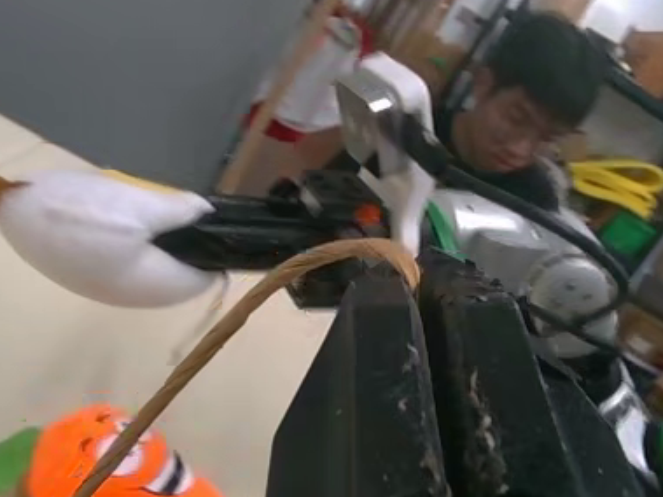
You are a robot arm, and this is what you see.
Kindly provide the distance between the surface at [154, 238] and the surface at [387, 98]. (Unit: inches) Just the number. 4.2
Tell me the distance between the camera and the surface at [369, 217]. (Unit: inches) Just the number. 11.9
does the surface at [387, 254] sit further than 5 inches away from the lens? No.
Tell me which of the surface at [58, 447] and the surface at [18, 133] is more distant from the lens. surface at [18, 133]
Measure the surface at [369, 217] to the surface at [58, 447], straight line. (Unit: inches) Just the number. 7.2
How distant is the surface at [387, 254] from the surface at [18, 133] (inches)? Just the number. 28.0
